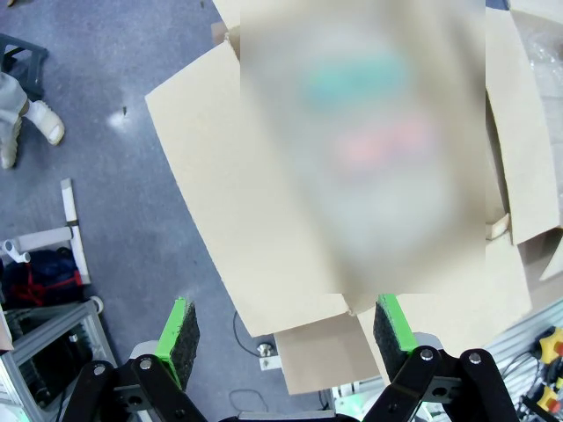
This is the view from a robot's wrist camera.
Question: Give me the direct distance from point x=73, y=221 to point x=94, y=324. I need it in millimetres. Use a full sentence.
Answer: A string stretched from point x=73, y=221 to point x=94, y=324 would measure 490 mm.

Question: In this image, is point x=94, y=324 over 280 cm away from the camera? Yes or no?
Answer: No

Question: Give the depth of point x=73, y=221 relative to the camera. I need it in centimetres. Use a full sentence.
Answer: The range from the camera to point x=73, y=221 is 129.1 cm.

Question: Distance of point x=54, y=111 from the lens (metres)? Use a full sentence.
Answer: Relative to the camera, point x=54, y=111 sits at a depth of 1.253 m.

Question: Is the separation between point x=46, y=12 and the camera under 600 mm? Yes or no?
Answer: No

